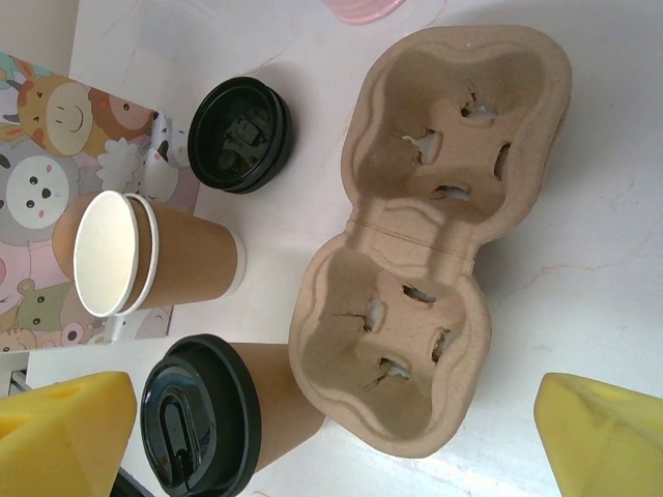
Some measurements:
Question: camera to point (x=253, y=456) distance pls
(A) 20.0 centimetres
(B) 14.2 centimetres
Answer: A

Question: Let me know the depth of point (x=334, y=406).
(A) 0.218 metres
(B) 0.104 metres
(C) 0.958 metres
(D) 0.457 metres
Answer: A

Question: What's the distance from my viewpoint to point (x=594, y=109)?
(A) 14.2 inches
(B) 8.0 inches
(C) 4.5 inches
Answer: B

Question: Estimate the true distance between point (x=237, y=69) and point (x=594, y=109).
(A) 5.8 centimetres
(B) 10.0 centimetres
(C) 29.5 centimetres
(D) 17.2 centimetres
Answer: C

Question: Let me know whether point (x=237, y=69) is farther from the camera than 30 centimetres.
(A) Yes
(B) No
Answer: A

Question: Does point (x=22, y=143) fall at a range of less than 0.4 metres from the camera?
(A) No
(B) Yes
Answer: B

